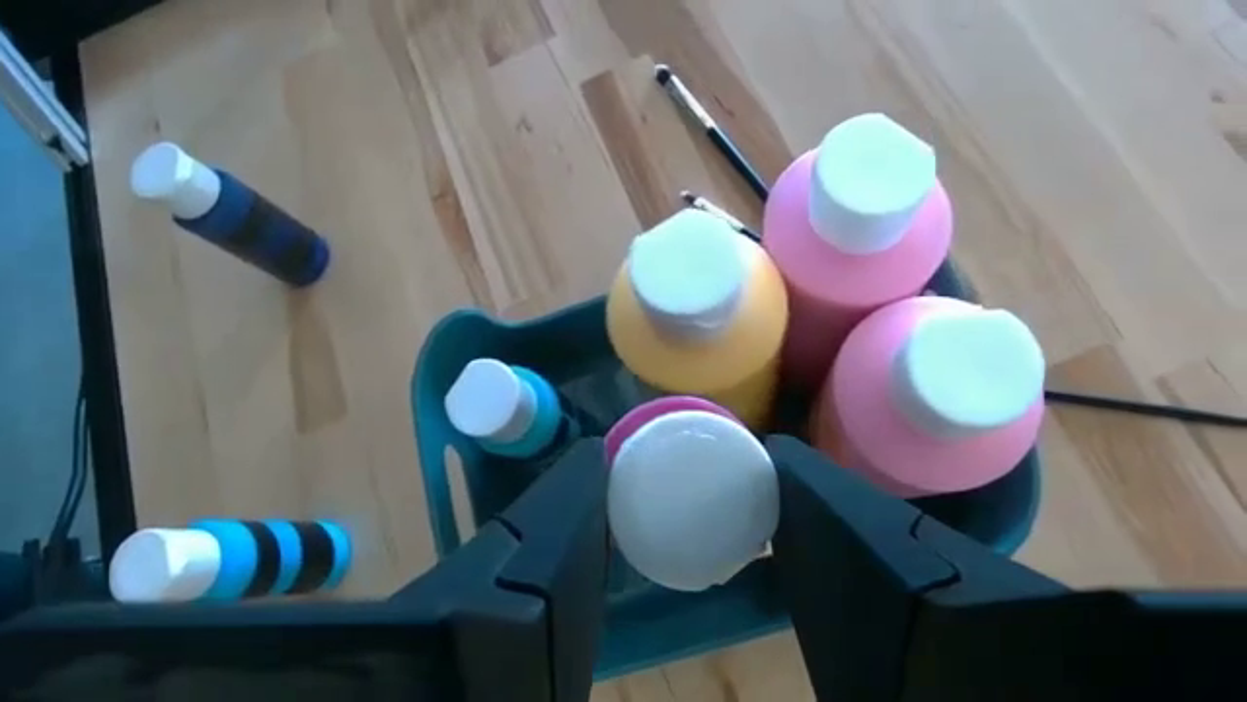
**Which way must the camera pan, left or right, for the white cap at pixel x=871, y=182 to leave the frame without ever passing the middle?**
left

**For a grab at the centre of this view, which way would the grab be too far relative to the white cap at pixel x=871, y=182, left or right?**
left

